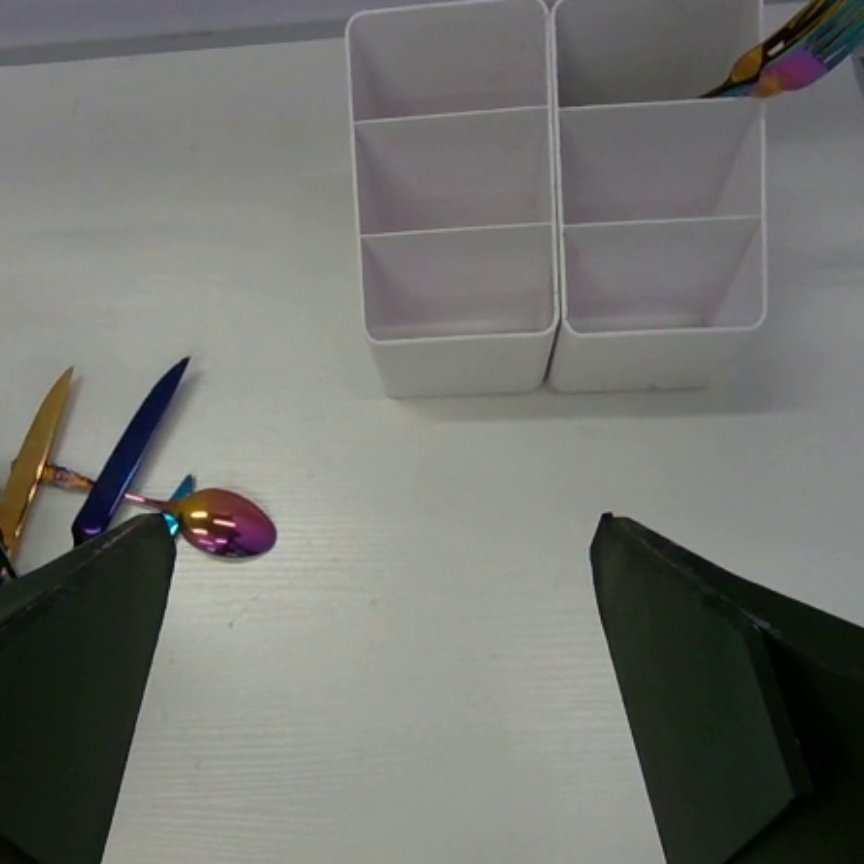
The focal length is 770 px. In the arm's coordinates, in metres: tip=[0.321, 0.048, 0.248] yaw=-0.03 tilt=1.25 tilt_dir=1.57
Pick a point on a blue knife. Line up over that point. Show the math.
Blue knife: at (101, 504)
Going straight down, the gripper lands at: (429, 658)
Gap right in the image ≈ -0.178 m
Gap up in the image ≈ 0.081 m
Image right, in the arm's axes = (cos(yaw), sin(yaw)) = (cos(-0.03), sin(-0.03)) = (1.000, -0.030)
Image up, in the arm's axes = (-sin(yaw), cos(yaw)) = (0.030, 1.000)
Move = gap right * image right + gap up * image up = -0.178 * (1.000, -0.030) + 0.081 * (0.030, 1.000) = (-0.176, 0.086) m
Target = tip + move = (0.321, 0.048) + (-0.176, 0.086) = (0.145, 0.134) m
Distance to move = sqrt((-0.176)^2 + 0.086^2) = 0.196 m
Lined up before moving (within 0.02 m)? 0.196 >= 0.02, so no
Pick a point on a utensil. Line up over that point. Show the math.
Utensil: at (221, 524)
Going straight down, the gripper lands at: (429, 658)
Gap right in the image ≈ -0.108 m
Gap up in the image ≈ 0.068 m
Image right, in the arm's axes = (cos(yaw), sin(yaw)) = (cos(-0.03), sin(-0.03)) = (1.000, -0.030)
Image up, in the arm's axes = (-sin(yaw), cos(yaw)) = (0.030, 1.000)
Move = gap right * image right + gap up * image up = -0.108 * (1.000, -0.030) + 0.068 * (0.030, 1.000) = (-0.106, 0.071) m
Target = tip + move = (0.321, 0.048) + (-0.106, 0.071) = (0.215, 0.119) m
Distance to move = sqrt((-0.106)^2 + 0.071^2) = 0.128 m
Lined up before moving (within 0.02 m)? 0.128 >= 0.02, so no
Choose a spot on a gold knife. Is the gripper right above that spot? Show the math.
Gold knife: at (31, 456)
Going straight down, the gripper lands at: (429, 658)
Gap right in the image ≈ -0.225 m
Gap up in the image ≈ 0.112 m
Image right, in the arm's axes = (cos(yaw), sin(yaw)) = (cos(-0.03), sin(-0.03)) = (1.000, -0.030)
Image up, in the arm's axes = (-sin(yaw), cos(yaw)) = (0.030, 1.000)
Move = gap right * image right + gap up * image up = -0.225 * (1.000, -0.030) + 0.112 * (0.030, 1.000) = (-0.222, 0.119) m
Target = tip + move = (0.321, 0.048) + (-0.222, 0.119) = (0.099, 0.167) m
Distance to move = sqrt((-0.222)^2 + 0.119^2) = 0.252 m
Lined up (within 0.02 m)? 0.252 >= 0.02, so no
